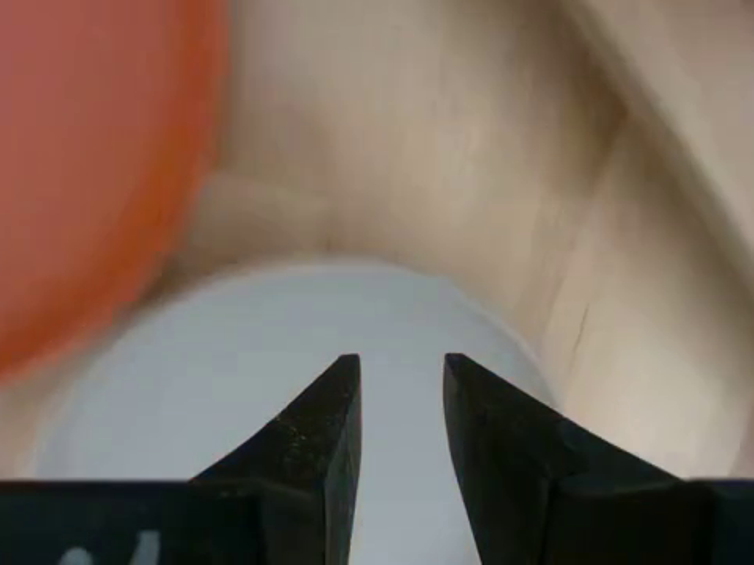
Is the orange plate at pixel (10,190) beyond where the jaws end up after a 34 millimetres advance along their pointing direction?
Yes
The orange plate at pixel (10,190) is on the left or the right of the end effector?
Left
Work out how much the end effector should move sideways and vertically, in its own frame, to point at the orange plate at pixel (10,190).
109 millimetres left, then 31 millimetres up
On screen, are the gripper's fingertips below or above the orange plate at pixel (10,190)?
Below
